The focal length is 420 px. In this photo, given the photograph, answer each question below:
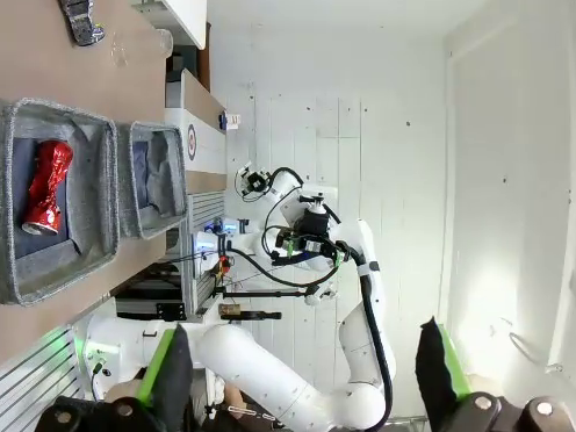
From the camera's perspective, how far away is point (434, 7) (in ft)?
9.69

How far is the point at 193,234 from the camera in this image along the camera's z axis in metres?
2.11

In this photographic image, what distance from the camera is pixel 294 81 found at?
358.9cm

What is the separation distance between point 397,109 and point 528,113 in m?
1.41

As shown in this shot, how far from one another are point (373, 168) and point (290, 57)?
1.23 m

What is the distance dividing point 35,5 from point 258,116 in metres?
3.23

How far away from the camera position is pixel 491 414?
8.7 centimetres

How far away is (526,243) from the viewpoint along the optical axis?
243.5cm

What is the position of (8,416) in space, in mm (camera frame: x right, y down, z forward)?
(-495, 354, 569)

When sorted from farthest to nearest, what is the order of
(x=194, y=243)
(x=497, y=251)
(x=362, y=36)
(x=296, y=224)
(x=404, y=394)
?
(x=404, y=394), (x=362, y=36), (x=497, y=251), (x=194, y=243), (x=296, y=224)

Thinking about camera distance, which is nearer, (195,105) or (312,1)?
(195,105)

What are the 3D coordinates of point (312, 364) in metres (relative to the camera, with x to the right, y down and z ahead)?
(0.250, 1.453, 3.959)

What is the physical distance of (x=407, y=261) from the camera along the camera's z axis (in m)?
3.78

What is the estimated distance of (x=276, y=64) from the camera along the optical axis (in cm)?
357.0

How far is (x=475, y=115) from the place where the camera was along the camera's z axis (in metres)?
3.13

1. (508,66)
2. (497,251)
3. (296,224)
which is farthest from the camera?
(497,251)

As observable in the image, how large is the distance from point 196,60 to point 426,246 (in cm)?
260.7

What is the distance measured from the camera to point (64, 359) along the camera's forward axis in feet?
2.62

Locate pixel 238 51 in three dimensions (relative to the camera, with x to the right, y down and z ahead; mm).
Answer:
(-436, -1472, 3557)

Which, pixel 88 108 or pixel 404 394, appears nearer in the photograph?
pixel 88 108

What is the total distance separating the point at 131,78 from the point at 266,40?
2.98 m

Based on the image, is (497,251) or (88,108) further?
(497,251)

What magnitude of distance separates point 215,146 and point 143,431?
2.67 meters
